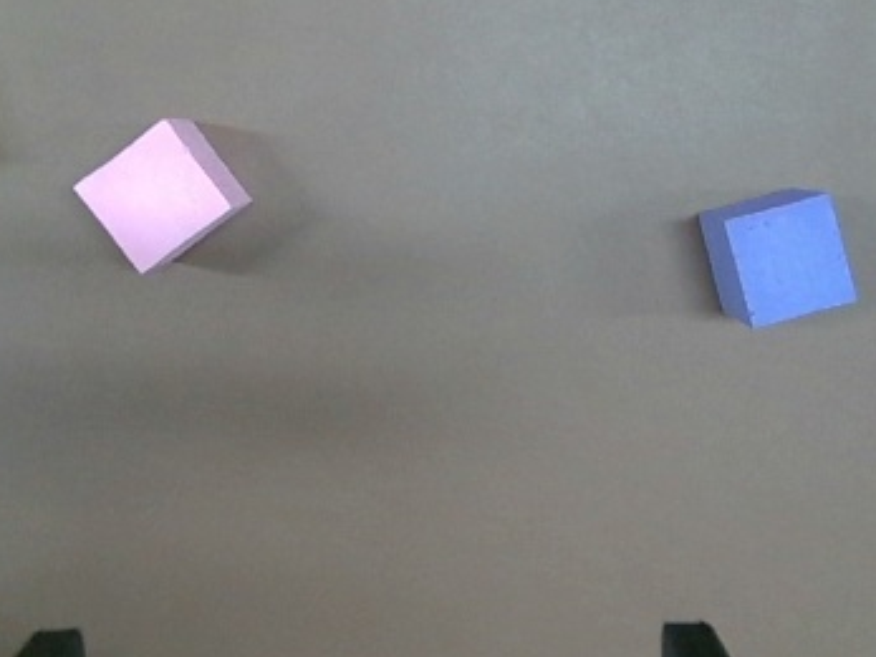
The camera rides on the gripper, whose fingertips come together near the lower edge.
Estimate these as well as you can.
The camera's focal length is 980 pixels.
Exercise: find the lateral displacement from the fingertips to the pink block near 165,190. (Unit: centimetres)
Left 13.3cm.
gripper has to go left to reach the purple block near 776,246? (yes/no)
No.
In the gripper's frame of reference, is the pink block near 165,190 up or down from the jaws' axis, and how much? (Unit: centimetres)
Up 6.6cm.
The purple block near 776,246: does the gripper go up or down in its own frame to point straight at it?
Up.
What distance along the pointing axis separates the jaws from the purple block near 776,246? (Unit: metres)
0.362m.
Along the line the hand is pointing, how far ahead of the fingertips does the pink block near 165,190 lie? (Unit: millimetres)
364mm.
